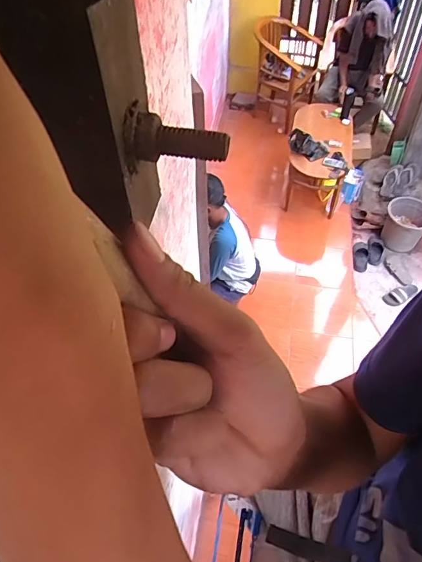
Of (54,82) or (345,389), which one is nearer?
(54,82)

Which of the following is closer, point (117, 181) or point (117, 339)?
point (117, 339)

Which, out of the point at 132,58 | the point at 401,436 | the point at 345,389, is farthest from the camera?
the point at 345,389

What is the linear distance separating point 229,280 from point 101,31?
8.660 feet

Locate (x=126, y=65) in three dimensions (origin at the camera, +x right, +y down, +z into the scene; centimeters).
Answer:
(-3.3, -8.3, 16.8)

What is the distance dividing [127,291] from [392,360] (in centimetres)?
28.1

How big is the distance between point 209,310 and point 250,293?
9.242 ft

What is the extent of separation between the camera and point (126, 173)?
0.600 feet

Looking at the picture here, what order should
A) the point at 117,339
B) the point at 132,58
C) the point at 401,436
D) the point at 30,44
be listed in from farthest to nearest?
the point at 401,436
the point at 132,58
the point at 30,44
the point at 117,339

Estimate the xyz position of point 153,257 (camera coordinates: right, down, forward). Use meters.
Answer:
(-0.022, -0.009, 0.163)

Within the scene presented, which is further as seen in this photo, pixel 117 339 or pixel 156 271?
pixel 156 271

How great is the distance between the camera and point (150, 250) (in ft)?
0.533

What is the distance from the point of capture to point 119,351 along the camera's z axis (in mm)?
112

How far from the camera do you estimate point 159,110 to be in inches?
22.31

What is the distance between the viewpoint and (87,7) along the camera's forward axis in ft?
0.422

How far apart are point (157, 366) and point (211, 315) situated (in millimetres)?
30

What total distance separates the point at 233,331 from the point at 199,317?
0.048 ft

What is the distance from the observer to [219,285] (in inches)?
106.78

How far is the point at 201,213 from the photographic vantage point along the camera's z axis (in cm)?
111.3

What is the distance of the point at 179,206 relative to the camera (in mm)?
779

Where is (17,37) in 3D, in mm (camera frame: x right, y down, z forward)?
(-62, -78, 139)

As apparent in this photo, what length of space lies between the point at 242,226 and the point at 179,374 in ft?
8.502

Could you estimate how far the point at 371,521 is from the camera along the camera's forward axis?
0.483m
